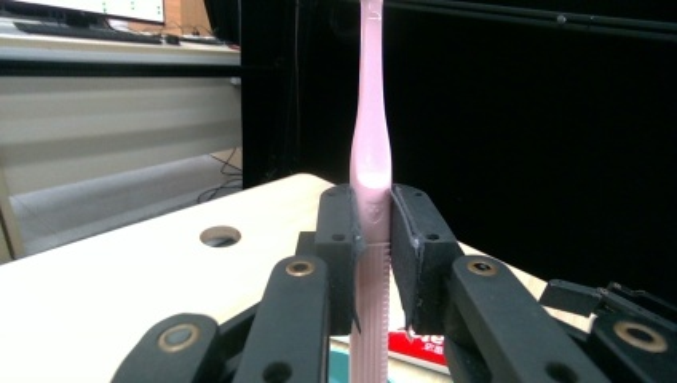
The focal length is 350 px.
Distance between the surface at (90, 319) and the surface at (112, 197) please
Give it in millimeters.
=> ~1447 millimeters
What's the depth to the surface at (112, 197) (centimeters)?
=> ~150.8 centimeters
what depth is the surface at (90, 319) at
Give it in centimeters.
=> ~29.2 centimeters
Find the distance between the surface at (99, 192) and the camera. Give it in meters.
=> ~1.496 meters
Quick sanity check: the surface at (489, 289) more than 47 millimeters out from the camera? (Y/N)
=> Y
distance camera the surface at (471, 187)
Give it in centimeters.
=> ~113.1 centimeters
